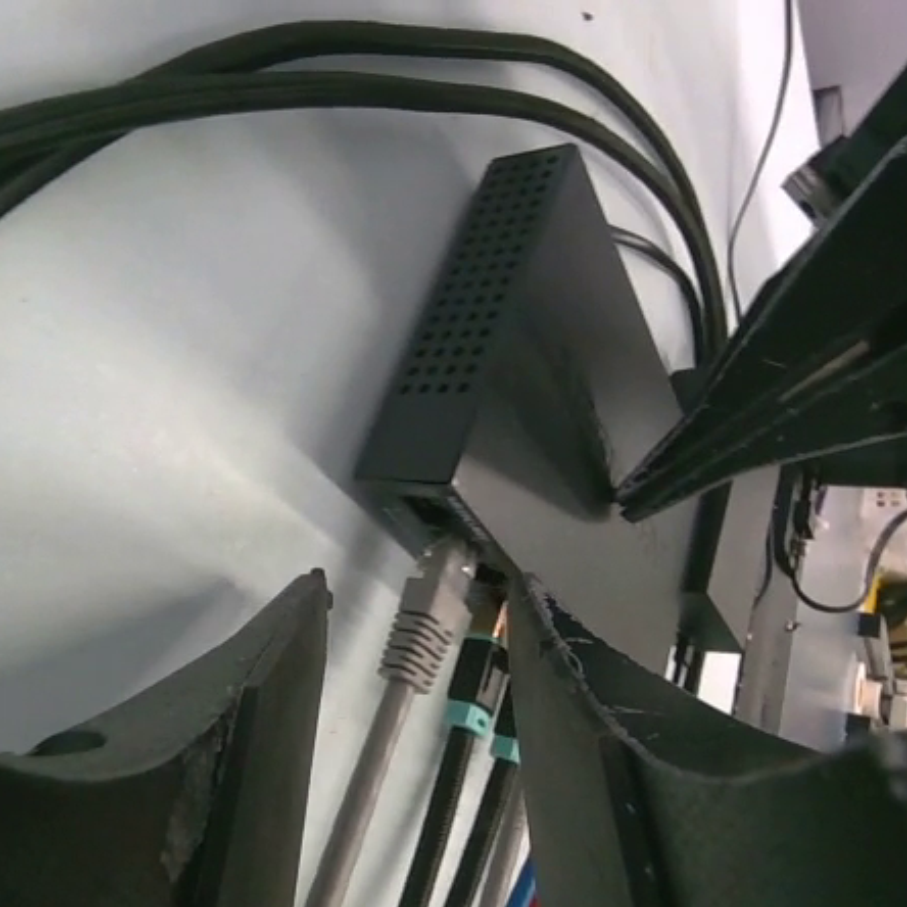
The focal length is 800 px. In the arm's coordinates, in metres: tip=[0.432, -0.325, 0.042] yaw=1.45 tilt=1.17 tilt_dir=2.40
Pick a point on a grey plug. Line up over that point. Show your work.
Grey plug: pixel (425, 609)
Going straight down, the gripper lands at: (310, 581)
Offset right in the image ≈ 0.015 m
Offset up in the image ≈ -0.006 m
Image right, in the arm's axes = (cos(yaw), sin(yaw)) = (cos(1.45), sin(1.45)) = (0.121, 0.993)
Image up, in the arm's axes = (-sin(yaw), cos(yaw)) = (-0.993, 0.121)
Move = offset right * image right + offset up * image up = 0.015 * (0.121, 0.993) + (-0.006) * (-0.993, 0.121) = (0.008, 0.014) m
New position = tip + move = (0.432, -0.325) + (0.008, 0.014) = (0.440, -0.311) m
Length of the move = sqrt(0.008^2 + 0.014^2) = 0.016 m
Already lined up (within 0.02 m)? 0.016 < 0.02, so yes
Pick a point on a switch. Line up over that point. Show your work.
Switch: pixel (528, 348)
Going straight down, the gripper lands at: (310, 581)
Offset right in the image ≈ 0.043 m
Offset up in the image ≈ 0.050 m
Image right, in the arm's axes = (cos(yaw), sin(yaw)) = (cos(1.45), sin(1.45)) = (0.121, 0.993)
Image up, in the arm's axes = (-sin(yaw), cos(yaw)) = (-0.993, 0.121)
Move = offset right * image right + offset up * image up = 0.043 * (0.121, 0.993) + 0.050 * (-0.993, 0.121) = (-0.044, 0.049) m
New position = tip + move = (0.432, -0.325) + (-0.044, 0.049) = (0.388, -0.276) m
Length of the move = sqrt((-0.044)^2 + 0.049^2) = 0.066 m
Already lined up (within 0.02 m)? 0.066 >= 0.02, so no
